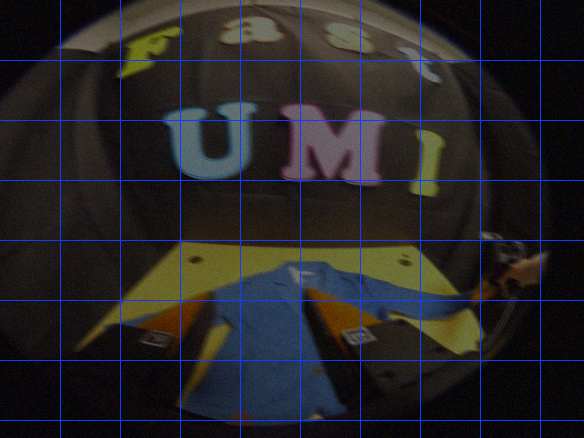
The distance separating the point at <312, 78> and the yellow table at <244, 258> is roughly 0.720 meters.
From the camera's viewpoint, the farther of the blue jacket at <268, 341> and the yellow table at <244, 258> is the yellow table.
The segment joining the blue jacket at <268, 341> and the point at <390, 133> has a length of 0.711 meters.
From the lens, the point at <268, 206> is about 0.671 meters away.
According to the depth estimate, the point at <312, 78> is 0.454 meters from the camera.
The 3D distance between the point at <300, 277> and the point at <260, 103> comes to 0.611 meters.
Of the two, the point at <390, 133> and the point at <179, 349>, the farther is the point at <390, 133>.
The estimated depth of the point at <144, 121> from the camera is 0.473 meters.
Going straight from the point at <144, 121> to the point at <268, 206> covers 0.585 meters.
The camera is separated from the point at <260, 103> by 0.495 meters.
